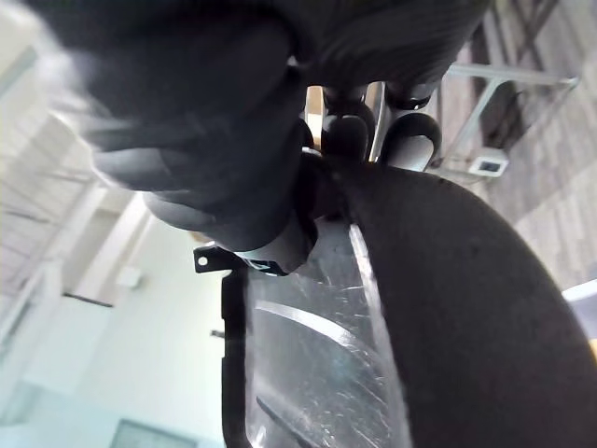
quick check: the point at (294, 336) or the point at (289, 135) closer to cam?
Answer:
Going with the point at (289, 135).
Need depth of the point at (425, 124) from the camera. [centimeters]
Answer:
10.6 cm from the camera.
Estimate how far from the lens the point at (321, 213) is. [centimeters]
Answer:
It's about 8.9 cm away.
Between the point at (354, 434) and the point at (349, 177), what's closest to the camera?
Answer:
The nearer one is the point at (349, 177).
